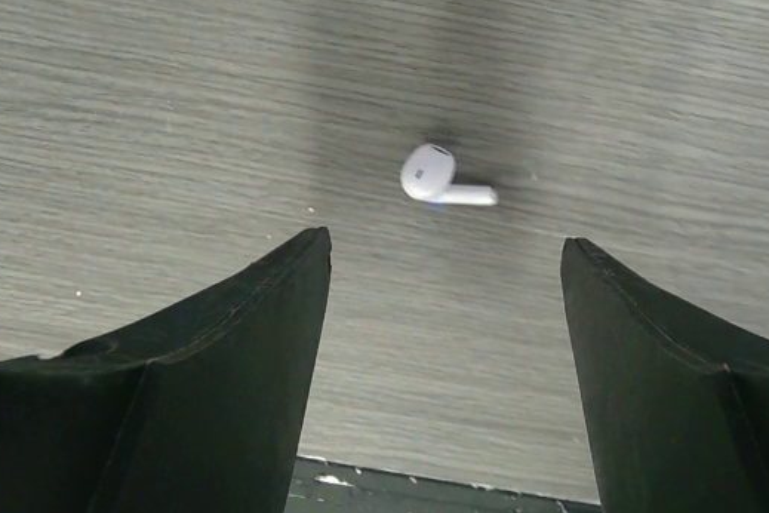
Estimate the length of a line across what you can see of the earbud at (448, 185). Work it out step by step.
Actual size ~ 1.6 cm
Edges: (446, 203), (453, 157)
Size in pixels = sqrt((453 - 446)**2 + (203 - 157)**2) = 47 px
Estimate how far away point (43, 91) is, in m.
0.182
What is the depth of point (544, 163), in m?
0.189
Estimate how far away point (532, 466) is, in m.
0.229
